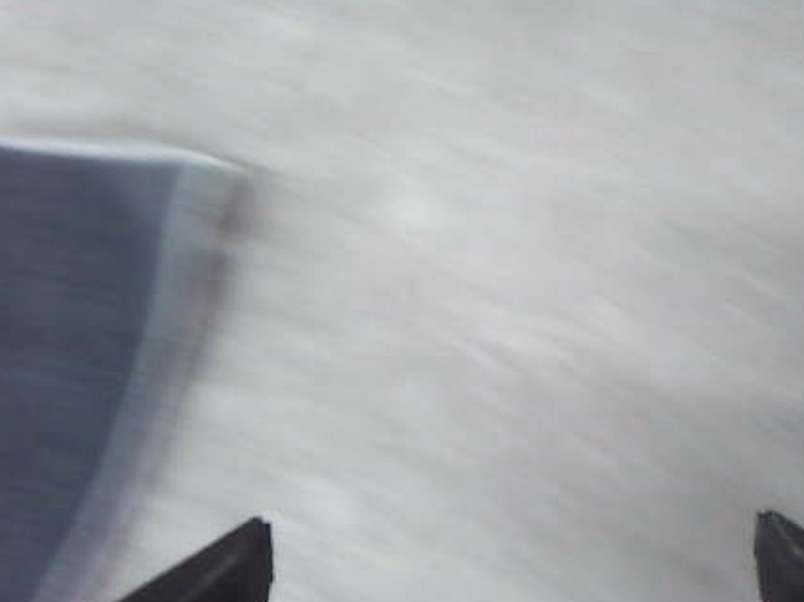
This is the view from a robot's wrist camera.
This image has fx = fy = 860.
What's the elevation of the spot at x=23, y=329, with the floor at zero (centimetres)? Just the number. 0.0
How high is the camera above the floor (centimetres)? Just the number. 25.9
